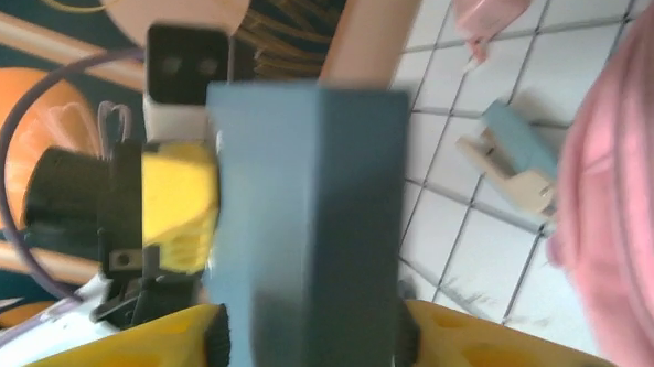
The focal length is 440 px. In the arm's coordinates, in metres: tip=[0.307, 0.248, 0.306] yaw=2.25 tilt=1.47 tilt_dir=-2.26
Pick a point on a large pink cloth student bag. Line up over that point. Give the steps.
Large pink cloth student bag: pixel (601, 243)
Spot straight below the gripper: right of the picture
Error right in the picture ≈ -0.024 m
Error up in the picture ≈ 0.114 m
Picture right, in the arm's axes = (cos(yaw), sin(yaw)) = (cos(2.25), sin(2.25)) = (-0.628, 0.778)
Picture up, in the arm's axes = (-sin(yaw), cos(yaw)) = (-0.778, -0.628)
Move = error right * picture right + error up * picture up = -0.024 * (-0.628, 0.778) + 0.114 * (-0.778, -0.628) = (-0.074, -0.090) m
Target = tip + move = (0.307, 0.248) + (-0.074, -0.090) = (0.233, 0.158) m
Length of the move = sqrt((-0.074)^2 + (-0.090)^2) = 0.117 m
Lined up before the move (within 0.02 m)? 0.117 >= 0.02, so no
